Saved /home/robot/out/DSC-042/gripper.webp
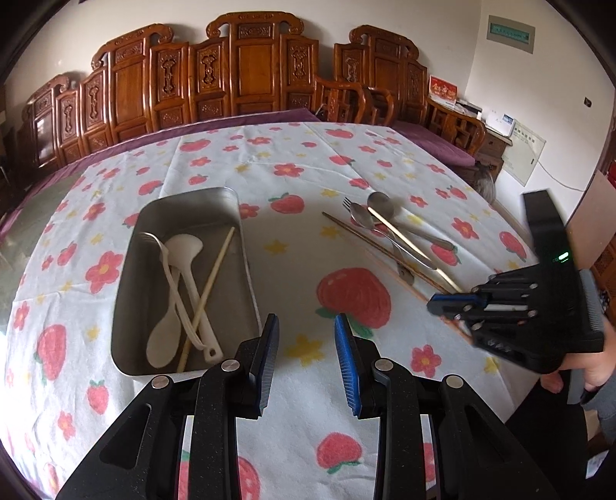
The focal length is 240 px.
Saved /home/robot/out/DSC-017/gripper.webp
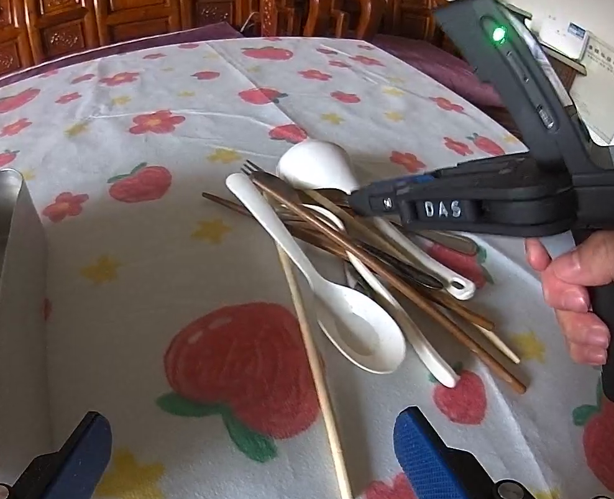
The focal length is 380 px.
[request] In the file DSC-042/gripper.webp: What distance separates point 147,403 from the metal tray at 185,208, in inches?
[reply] about 10.0 inches
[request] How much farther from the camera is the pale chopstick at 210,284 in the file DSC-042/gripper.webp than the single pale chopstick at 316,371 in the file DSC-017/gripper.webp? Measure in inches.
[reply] 1.9 inches
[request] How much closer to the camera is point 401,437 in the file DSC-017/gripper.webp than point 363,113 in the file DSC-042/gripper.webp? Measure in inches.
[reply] 24.1 inches
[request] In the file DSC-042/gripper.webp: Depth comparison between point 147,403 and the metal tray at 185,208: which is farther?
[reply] the metal tray at 185,208
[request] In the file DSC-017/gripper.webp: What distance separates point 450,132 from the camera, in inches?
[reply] about 16.5 inches
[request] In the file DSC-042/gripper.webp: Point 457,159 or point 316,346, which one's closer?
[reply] point 316,346
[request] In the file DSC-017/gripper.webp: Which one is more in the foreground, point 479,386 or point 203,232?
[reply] point 479,386
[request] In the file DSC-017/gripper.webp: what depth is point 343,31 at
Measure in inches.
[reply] about 34.1 inches
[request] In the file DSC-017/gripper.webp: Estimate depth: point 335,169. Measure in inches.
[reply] about 10.4 inches
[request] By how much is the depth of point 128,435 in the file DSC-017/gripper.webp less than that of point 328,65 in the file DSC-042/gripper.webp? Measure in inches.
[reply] 34.6 inches
